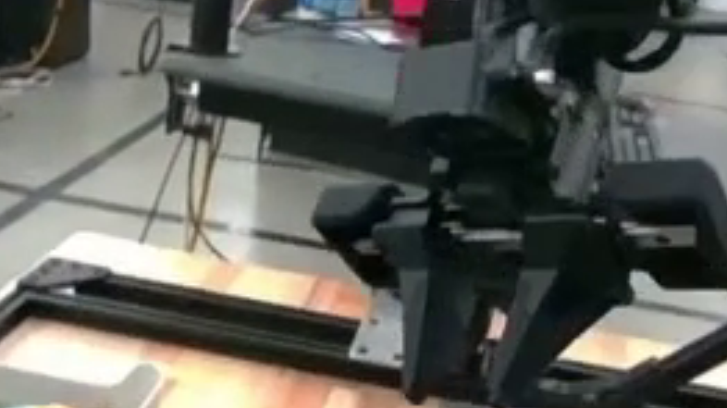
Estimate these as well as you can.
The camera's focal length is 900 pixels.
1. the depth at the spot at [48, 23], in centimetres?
419.9 centimetres.
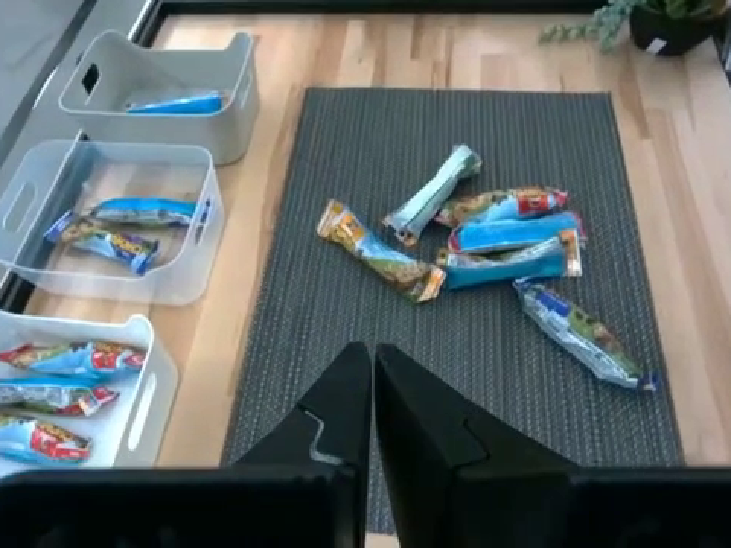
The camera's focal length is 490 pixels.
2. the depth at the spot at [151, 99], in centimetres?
60.4 centimetres.
